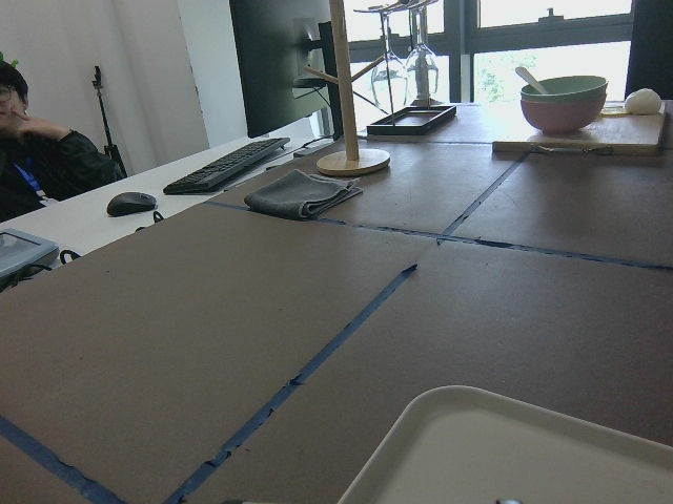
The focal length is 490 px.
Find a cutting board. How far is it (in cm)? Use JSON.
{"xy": [632, 135], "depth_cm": 74.1}
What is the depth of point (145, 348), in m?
0.407
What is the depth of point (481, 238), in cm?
51.8
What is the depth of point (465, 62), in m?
2.385
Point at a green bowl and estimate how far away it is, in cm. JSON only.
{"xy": [590, 84], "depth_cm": 80.7}
